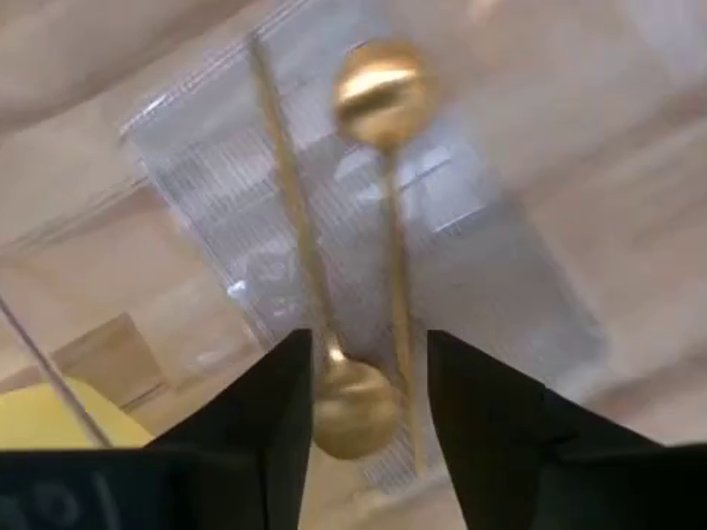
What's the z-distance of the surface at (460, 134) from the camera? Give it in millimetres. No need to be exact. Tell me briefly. The depth is 204 millimeters.
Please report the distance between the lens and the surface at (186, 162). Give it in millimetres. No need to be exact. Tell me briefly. Close to 200 millimeters.
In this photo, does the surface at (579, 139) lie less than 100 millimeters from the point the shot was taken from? No.
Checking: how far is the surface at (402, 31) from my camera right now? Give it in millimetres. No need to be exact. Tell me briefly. 200 millimeters or so.
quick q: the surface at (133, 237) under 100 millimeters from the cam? No.
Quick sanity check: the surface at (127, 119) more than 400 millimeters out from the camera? No.
